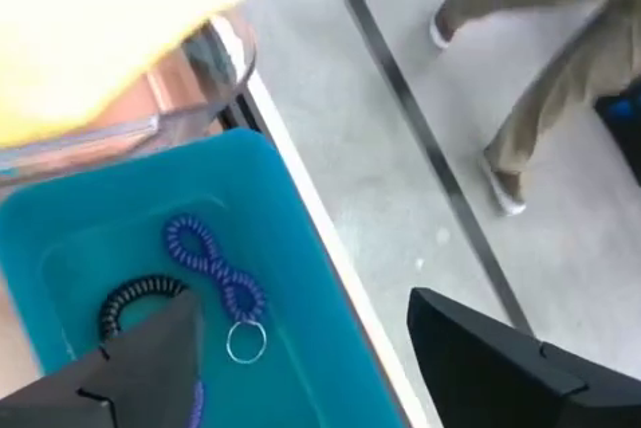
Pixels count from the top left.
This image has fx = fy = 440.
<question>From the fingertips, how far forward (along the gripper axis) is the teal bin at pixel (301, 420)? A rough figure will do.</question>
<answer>~10 cm</answer>
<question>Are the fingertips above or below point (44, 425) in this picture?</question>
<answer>above</answer>
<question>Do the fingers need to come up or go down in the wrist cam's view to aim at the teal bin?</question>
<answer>down</answer>
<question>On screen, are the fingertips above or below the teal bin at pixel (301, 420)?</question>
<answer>above</answer>
